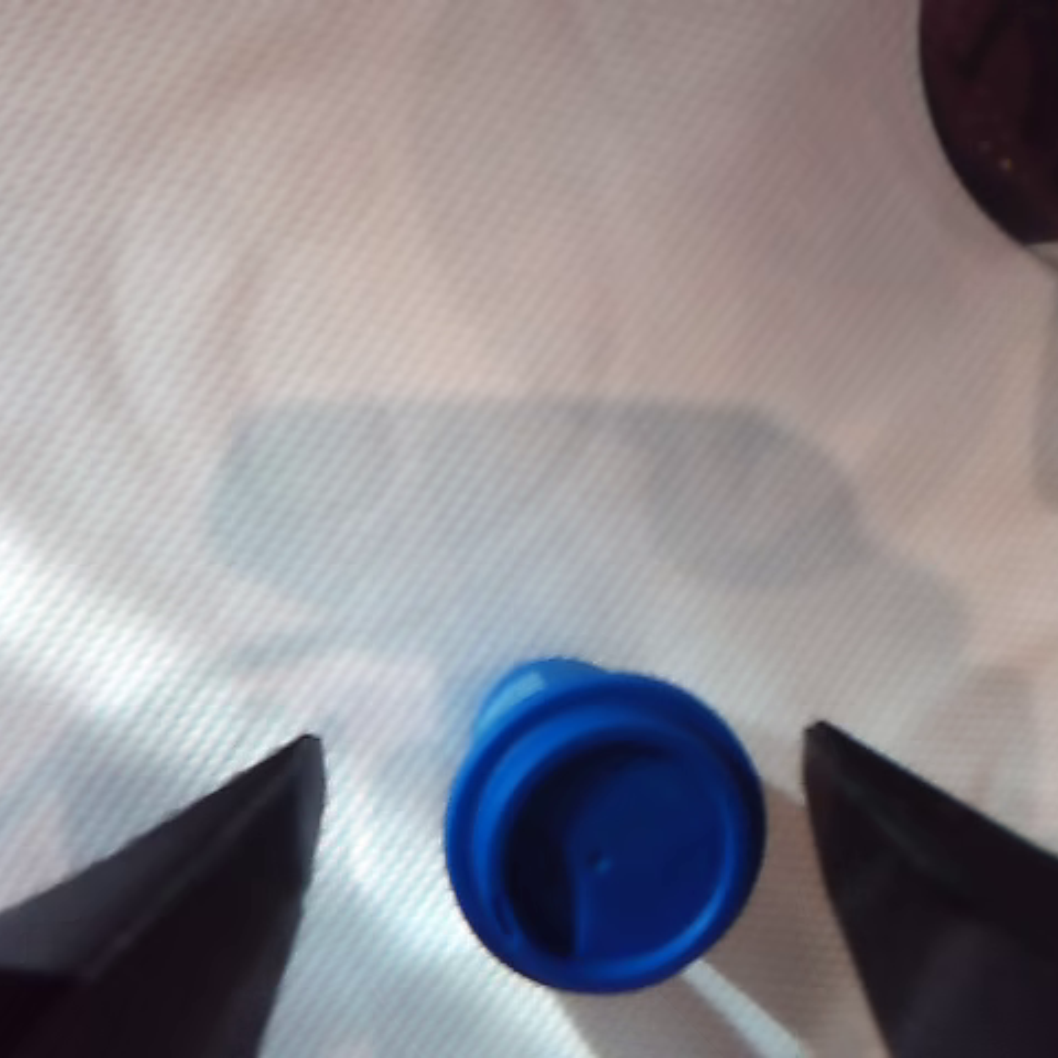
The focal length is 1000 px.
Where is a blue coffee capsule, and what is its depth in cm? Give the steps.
Pixel: (602, 827)
Edge pixels: (552, 985), (655, 678)
Apparent span = √((655 - 552)² + (985 - 678)²) = 324 px
Actual span ≈ 3.3 cm
Depth = focal length · actual span / apparent span = 1000 · 3.3 / 324 = 10.2 cm
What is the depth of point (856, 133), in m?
0.15
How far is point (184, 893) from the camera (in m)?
0.09
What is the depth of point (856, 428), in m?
0.15
